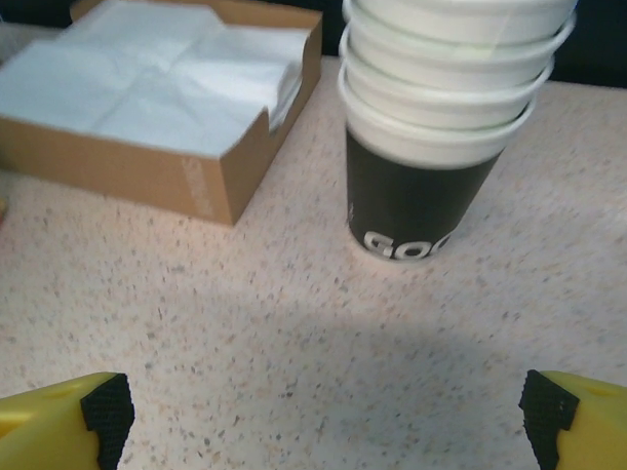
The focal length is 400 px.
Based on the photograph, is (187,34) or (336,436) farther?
(187,34)

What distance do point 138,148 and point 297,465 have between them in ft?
0.627

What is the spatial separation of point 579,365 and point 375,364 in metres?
0.110

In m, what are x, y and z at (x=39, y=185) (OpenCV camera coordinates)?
(-0.198, -0.036, 0.292)

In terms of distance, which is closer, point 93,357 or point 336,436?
point 336,436

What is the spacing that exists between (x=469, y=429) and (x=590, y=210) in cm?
19.2

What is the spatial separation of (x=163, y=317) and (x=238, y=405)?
6.8 centimetres

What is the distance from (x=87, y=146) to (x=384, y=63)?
193mm

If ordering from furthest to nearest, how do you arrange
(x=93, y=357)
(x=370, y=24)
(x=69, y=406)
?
(x=93, y=357), (x=370, y=24), (x=69, y=406)

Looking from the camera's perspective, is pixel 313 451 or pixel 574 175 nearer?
pixel 313 451

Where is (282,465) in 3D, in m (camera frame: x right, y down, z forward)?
(-0.014, 0.104, 0.178)

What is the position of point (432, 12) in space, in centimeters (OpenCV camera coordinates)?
(3.8, -7.1, 12.8)

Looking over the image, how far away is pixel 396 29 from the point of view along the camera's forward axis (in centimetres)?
14.1

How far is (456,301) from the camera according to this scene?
23.4cm

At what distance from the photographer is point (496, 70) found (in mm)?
135

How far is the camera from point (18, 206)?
0.278 metres

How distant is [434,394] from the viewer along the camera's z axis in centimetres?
19.9

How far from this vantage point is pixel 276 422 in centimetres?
18.9

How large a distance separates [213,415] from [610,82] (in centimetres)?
48.5

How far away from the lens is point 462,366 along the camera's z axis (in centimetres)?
20.8

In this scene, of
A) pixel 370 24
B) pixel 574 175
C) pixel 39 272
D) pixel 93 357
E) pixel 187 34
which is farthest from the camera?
pixel 187 34

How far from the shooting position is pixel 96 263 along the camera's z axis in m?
0.248

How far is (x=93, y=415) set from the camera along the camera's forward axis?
81mm
